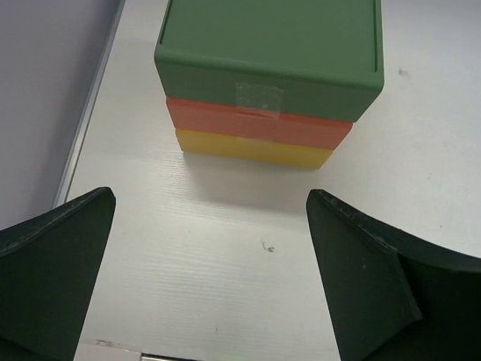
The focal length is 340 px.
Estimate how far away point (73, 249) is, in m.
0.110
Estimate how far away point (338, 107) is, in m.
0.317
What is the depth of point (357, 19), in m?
0.306
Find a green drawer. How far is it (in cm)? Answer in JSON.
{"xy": [272, 26], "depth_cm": 30.3}
